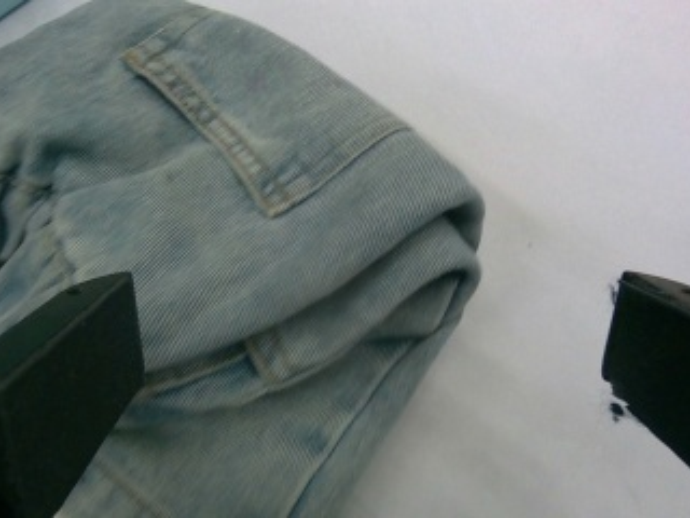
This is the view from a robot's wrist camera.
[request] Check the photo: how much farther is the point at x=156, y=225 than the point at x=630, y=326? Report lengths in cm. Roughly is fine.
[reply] By about 5 cm.
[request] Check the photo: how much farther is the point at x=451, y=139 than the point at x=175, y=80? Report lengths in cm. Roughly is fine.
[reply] By about 5 cm.
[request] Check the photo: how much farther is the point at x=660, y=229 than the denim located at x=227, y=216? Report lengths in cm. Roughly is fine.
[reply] By about 5 cm.
